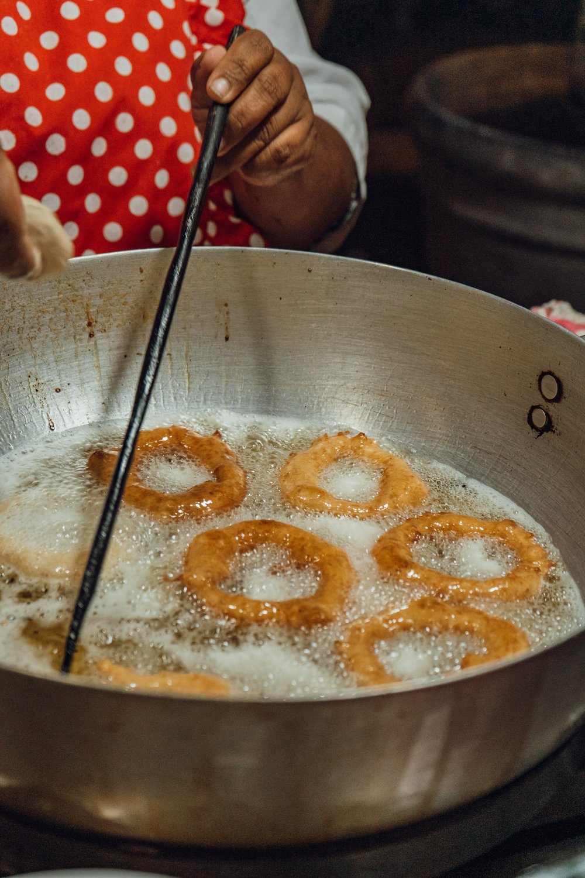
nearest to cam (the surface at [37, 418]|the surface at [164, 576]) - the surface at [164, 576]
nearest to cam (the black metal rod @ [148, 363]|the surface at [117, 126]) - the black metal rod @ [148, 363]
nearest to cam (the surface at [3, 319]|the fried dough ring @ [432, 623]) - the fried dough ring @ [432, 623]
